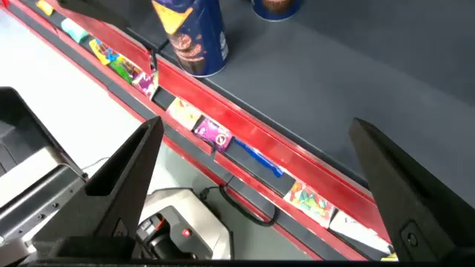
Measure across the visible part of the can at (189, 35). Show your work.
True size: about 5.7 cm
Edge pixels: (169, 40), (223, 29)
Size in pixels = sqrt((223 - 169)^2 + (40 - 29)^2) = 55 px
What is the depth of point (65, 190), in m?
0.45
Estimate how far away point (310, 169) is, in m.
0.26
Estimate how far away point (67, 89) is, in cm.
148.8
